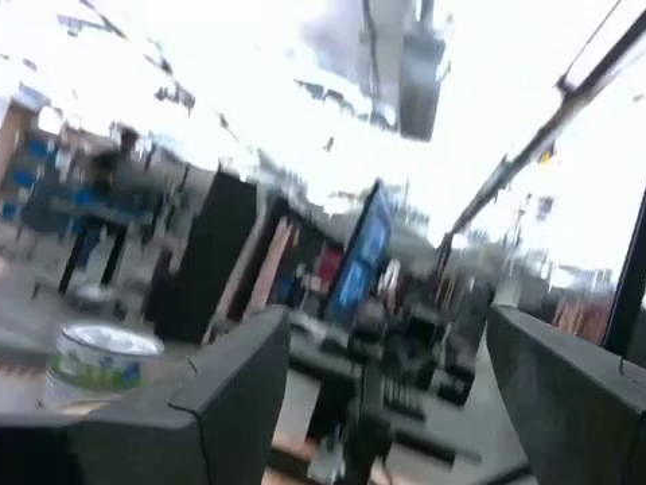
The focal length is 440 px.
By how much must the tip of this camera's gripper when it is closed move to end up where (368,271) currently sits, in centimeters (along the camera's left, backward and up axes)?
(-13.9, -138.2, -7.9)

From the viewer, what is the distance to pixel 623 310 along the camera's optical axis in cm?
75.6

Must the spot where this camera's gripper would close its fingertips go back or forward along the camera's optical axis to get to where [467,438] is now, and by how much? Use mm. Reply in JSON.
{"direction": "forward", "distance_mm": 1018}

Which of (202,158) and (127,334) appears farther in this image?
(202,158)

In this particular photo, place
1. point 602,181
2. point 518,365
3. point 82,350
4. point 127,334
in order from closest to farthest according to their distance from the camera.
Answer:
point 518,365, point 82,350, point 127,334, point 602,181

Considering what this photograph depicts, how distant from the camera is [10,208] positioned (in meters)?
4.899

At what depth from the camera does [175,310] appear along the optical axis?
414.5 cm

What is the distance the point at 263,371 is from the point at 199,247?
4.130 m

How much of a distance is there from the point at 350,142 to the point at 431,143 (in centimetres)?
88.5

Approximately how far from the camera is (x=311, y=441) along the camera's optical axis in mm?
982

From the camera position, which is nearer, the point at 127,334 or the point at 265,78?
the point at 127,334

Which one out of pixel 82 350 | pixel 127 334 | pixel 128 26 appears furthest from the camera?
pixel 128 26

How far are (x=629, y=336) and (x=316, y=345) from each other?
0.802 m

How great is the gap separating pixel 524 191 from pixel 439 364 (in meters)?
4.595

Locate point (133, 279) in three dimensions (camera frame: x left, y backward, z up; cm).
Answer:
(210.7, -500.5, -41.4)

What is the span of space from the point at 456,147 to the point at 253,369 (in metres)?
4.790

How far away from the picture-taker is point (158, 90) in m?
4.932

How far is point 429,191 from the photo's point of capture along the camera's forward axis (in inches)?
193.20

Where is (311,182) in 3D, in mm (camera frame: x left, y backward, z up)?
(121, -4979, 679)

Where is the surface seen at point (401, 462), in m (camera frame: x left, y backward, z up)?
(-0.189, -1.024, -0.527)

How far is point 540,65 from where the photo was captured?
11.350 ft

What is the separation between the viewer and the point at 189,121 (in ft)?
16.466

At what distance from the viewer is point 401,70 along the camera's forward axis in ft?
13.083

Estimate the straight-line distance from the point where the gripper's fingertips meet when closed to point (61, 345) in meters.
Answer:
0.359

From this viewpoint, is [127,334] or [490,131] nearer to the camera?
[127,334]

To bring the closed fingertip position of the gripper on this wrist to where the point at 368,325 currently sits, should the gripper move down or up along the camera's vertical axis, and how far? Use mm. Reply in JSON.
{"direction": "down", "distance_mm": 103}

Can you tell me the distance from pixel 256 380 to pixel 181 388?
0.055 ft
